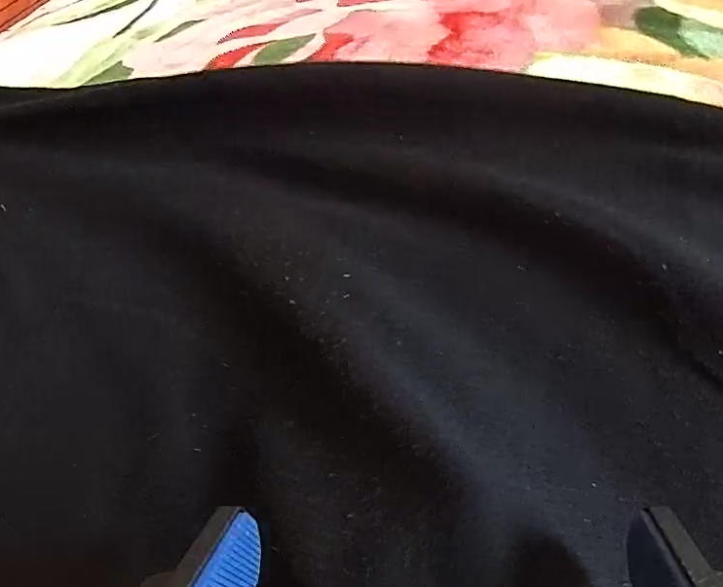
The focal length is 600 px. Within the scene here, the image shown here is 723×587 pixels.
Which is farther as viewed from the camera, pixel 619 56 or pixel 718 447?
pixel 619 56

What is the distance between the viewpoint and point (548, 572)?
0.370 ft

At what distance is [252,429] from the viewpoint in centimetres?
15.9

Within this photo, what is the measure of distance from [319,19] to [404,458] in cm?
38.5

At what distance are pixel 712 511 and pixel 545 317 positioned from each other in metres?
0.071

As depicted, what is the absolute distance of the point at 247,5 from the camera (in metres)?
0.509

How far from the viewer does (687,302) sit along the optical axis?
15.0cm

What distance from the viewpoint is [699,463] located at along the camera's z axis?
0.124m

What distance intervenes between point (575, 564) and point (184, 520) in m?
0.099

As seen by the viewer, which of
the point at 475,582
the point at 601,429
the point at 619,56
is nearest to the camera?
the point at 475,582

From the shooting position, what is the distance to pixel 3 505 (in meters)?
0.160

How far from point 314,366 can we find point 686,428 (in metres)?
0.100

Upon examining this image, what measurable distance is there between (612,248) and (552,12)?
256 millimetres

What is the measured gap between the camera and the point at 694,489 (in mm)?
121

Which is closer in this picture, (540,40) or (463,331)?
(463,331)

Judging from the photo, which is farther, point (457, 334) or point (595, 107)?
point (595, 107)

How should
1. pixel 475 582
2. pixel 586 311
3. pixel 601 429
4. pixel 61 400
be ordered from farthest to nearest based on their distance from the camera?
pixel 61 400 → pixel 586 311 → pixel 601 429 → pixel 475 582

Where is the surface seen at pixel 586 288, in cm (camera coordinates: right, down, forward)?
(6.4, -0.2, 16.4)

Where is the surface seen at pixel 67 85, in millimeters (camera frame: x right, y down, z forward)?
(-263, -189, 467)

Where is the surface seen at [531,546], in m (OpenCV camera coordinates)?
(0.036, 0.054, 0.117)

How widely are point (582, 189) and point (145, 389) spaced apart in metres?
0.155

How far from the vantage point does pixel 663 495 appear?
0.122 meters

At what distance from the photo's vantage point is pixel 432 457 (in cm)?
13.5
